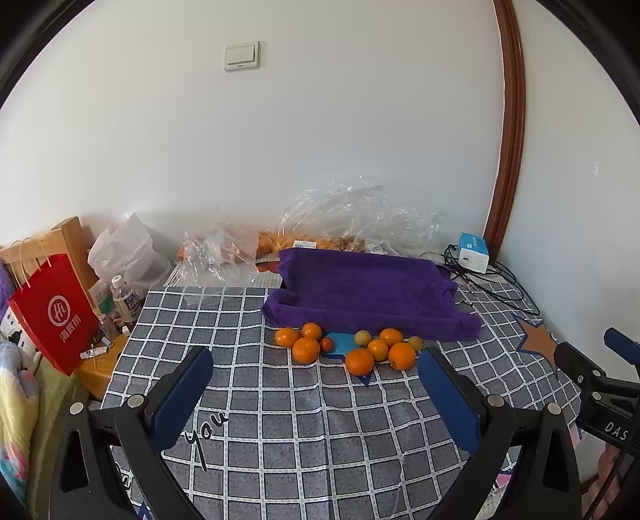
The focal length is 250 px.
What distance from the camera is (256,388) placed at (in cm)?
30.2

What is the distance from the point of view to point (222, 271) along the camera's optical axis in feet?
1.59

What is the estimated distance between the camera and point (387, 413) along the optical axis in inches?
10.92

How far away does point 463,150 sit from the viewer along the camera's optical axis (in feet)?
1.85

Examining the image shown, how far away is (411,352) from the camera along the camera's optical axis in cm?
32.8

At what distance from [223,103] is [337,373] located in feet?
2.13

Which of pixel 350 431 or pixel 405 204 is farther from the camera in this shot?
pixel 405 204

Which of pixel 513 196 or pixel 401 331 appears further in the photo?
pixel 513 196

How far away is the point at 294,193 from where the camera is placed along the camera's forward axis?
62.1 cm

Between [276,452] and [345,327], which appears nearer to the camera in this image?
[276,452]

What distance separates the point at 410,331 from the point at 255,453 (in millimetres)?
302

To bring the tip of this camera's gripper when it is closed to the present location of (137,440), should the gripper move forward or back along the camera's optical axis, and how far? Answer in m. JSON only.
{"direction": "back", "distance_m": 0.087}

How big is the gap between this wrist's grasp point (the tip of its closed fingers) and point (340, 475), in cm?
20.4

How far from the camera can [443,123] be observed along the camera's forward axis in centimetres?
52.4

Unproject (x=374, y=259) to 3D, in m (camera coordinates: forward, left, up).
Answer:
(0.550, -0.132, 0.043)

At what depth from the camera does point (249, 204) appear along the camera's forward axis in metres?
0.63

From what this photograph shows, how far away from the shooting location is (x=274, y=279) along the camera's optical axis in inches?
20.57

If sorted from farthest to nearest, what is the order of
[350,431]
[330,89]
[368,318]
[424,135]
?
1. [424,135]
2. [330,89]
3. [368,318]
4. [350,431]

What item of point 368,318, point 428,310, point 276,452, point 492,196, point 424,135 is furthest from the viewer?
point 492,196

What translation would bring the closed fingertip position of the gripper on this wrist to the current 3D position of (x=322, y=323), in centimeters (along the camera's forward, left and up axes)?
(26.3, -1.0, -3.9)

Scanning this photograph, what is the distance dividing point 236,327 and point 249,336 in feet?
0.11

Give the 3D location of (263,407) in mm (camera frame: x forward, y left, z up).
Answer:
(278, 68, -166)

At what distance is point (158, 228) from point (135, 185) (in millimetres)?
160

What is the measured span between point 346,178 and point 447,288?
37.4 cm

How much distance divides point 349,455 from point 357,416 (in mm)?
56

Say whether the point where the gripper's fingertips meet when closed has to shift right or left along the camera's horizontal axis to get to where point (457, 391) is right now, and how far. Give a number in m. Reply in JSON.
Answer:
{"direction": "right", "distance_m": 0.051}

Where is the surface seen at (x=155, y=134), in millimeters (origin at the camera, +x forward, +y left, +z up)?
(486, 448, 398)
